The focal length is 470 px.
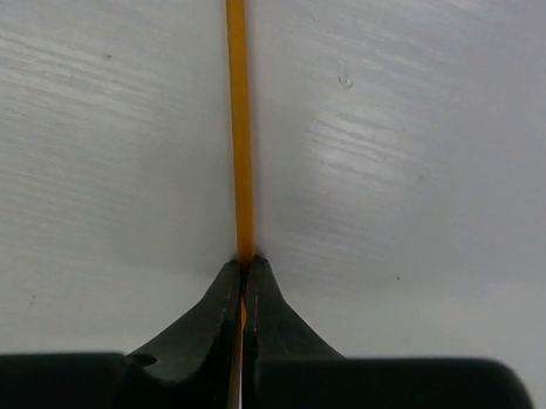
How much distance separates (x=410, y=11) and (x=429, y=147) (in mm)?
38

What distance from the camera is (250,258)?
0.481 ft

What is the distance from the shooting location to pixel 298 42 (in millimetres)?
118

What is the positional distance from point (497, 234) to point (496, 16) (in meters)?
0.069

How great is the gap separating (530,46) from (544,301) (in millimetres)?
96

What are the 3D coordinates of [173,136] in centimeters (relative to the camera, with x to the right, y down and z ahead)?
(-2.8, -1.9, 12.9)

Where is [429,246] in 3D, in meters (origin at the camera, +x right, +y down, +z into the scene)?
(0.051, 0.014, 0.153)

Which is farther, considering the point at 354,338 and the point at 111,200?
the point at 354,338

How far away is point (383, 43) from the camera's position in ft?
0.390

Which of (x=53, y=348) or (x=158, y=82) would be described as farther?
(x=53, y=348)

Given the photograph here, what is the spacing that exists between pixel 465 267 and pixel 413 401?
138 mm

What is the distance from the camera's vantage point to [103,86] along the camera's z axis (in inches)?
4.76

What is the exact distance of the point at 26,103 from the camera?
12.2cm

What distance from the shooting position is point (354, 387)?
0.106 ft

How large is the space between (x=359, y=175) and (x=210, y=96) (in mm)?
49

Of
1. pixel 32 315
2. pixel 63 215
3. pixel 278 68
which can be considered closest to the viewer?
pixel 278 68

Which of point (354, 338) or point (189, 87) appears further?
point (354, 338)

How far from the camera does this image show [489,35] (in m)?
0.119

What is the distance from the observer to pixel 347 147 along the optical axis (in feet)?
0.437

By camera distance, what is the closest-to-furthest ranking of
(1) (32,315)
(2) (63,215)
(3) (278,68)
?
(3) (278,68) < (2) (63,215) < (1) (32,315)

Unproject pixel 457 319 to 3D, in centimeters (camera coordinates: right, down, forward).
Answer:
(6.8, 4.3, 17.1)

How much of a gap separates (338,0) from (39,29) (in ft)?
0.243

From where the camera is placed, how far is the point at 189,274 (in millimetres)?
155
